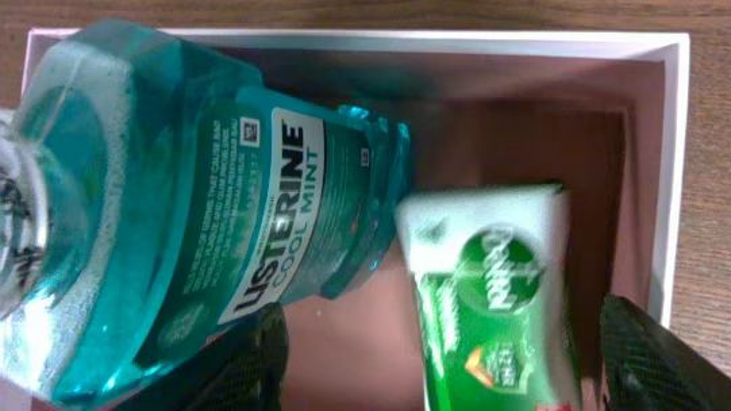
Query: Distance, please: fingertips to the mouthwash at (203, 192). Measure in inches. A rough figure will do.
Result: Estimated at 2in.
